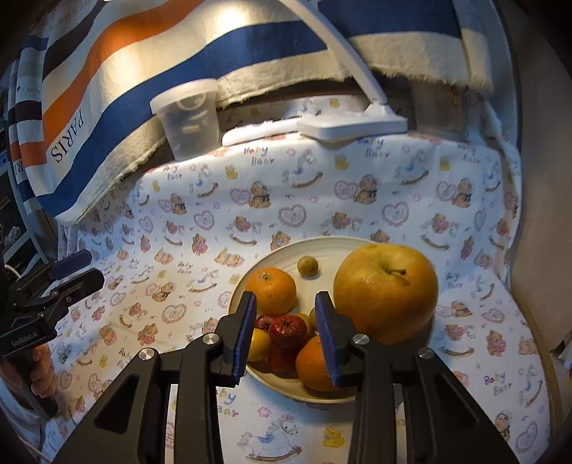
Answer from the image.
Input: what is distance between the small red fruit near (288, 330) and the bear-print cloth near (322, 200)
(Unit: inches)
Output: 6.5 in
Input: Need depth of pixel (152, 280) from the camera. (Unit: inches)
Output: 11.5 in
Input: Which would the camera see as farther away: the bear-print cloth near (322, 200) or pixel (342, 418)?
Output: the bear-print cloth near (322, 200)
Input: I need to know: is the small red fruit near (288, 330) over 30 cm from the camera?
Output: nope
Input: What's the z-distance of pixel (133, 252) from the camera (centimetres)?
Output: 35.9 cm
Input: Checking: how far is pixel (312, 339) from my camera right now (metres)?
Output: 0.148 m
